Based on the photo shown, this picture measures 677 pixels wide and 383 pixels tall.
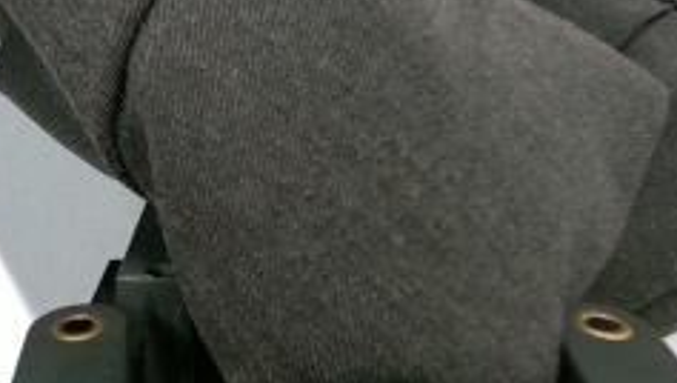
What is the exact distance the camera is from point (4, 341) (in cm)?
12.4

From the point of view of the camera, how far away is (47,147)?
147mm

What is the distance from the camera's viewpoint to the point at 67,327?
6.9 centimetres

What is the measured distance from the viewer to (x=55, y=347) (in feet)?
0.211

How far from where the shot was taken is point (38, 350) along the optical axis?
6.4 centimetres

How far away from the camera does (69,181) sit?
14.4 centimetres

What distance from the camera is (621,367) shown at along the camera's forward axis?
0.071 m

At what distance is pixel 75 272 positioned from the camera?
134mm
